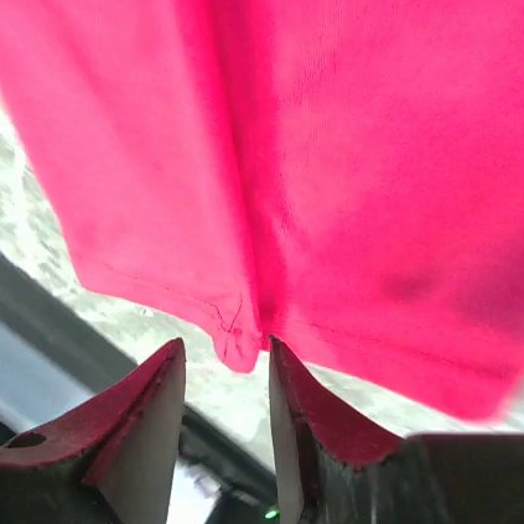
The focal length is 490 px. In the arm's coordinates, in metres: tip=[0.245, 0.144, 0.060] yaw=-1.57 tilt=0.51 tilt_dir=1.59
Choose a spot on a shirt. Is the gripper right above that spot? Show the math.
Shirt: at (394, 144)
Spot straight below the gripper: (295, 247)
Gap right in the image ≈ 0.024 m
Gap up in the image ≈ 0.049 m
Image right, in the arm's axes = (cos(yaw), sin(yaw)) = (cos(-1.57), sin(-1.57)) = (0.001, -1.000)
Image up, in the arm's axes = (-sin(yaw), cos(yaw)) = (1.000, 0.001)
Move = gap right × image right + gap up × image up = 0.024 × (0.001, -1.000) + 0.049 × (1.000, 0.001) = (0.049, -0.024) m
New position = tip + move = (0.245, 0.144) + (0.049, -0.024) = (0.294, 0.120) m
Distance to move = √(0.049² + (-0.024)²) = 0.055 m
Lined up (within 0.02 m)? 0.055 ≥ 0.02, so no
